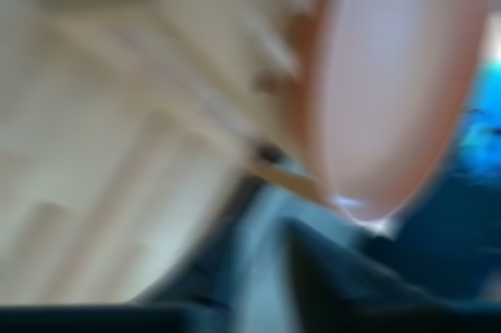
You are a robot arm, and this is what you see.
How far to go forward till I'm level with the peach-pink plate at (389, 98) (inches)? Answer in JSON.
{"result_in": 4.9}

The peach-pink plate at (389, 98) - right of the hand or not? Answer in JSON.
{"result": true}

